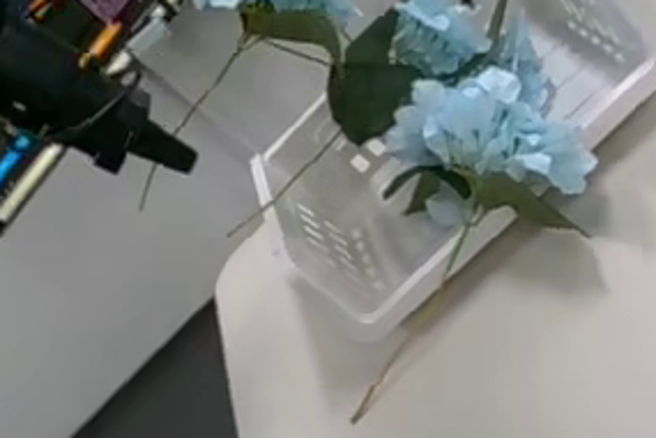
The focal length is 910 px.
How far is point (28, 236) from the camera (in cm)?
265.8
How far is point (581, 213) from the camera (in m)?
0.736
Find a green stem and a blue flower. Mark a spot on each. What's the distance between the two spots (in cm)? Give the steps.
Green stem: pixel (431, 307), depth ≈ 80.6 cm
Blue flower: pixel (436, 35), depth ≈ 81.3 cm
Difference across the image ≈ 24.4 cm
Depth difference = 81.3 - 80.6 = 0.7 cm
Straight-line distance = √(difference across the image² + depth difference²) = √(24.4² + 0.7²) = 24.4 cm
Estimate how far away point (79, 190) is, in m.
2.616
